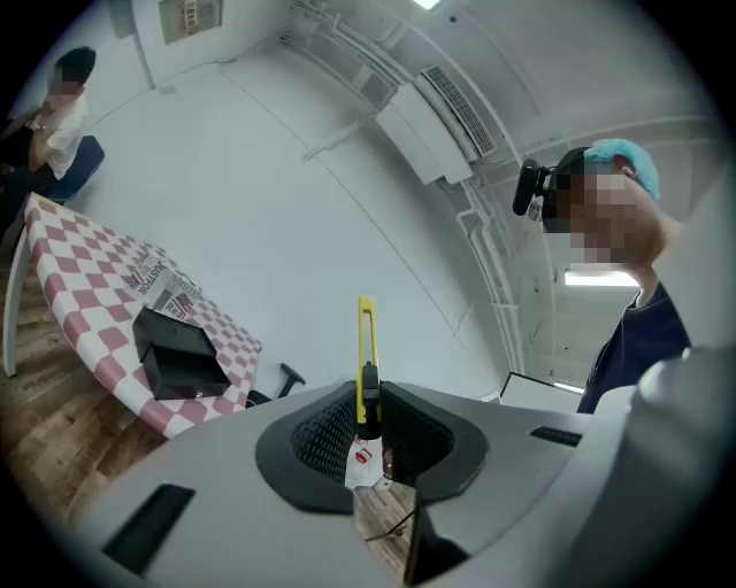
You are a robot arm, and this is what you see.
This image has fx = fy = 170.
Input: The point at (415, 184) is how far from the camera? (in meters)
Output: 1.776 meters
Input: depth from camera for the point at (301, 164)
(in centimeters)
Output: 121.0 centimeters
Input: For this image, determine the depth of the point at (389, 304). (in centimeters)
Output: 163.6 centimeters
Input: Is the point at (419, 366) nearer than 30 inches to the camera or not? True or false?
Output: False
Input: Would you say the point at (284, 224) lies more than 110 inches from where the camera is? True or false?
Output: False
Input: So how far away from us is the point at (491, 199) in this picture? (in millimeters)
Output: 1547 millimeters
